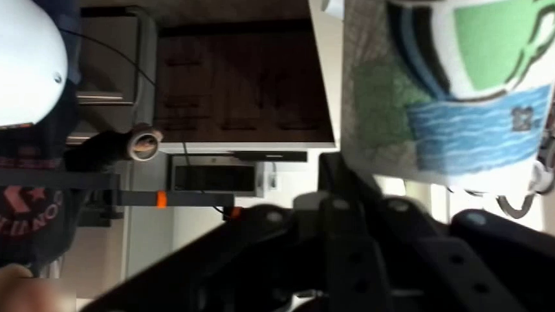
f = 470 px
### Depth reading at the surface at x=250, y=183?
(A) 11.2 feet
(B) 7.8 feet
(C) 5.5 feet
A

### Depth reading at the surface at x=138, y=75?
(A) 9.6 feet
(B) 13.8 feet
A

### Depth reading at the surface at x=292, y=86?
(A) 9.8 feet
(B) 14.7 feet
A

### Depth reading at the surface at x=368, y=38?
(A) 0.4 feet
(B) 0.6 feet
A

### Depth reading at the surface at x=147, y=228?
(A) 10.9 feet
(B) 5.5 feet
A

